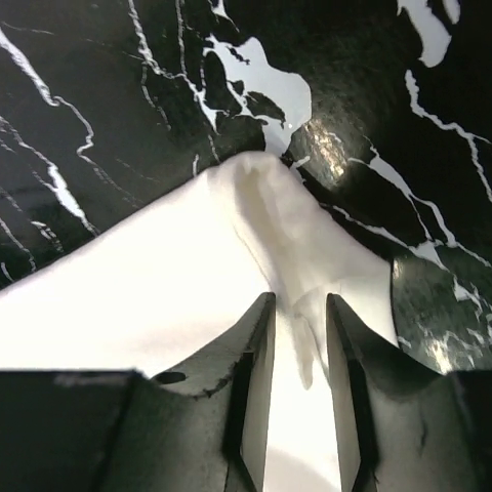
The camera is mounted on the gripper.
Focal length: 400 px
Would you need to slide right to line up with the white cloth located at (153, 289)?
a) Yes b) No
b

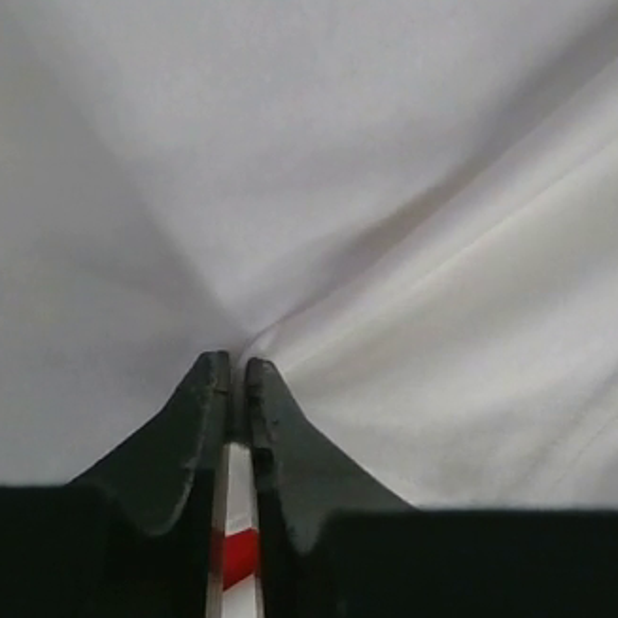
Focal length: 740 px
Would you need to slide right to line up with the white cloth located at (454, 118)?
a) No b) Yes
b

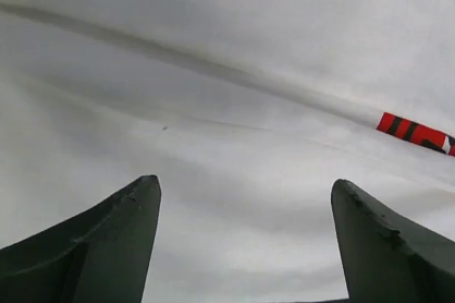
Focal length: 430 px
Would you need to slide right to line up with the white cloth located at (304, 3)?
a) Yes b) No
a

